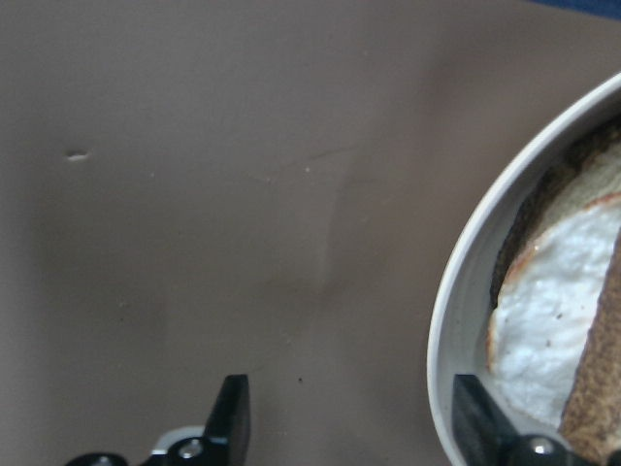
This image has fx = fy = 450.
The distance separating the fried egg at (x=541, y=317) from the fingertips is 7.1 centimeters.
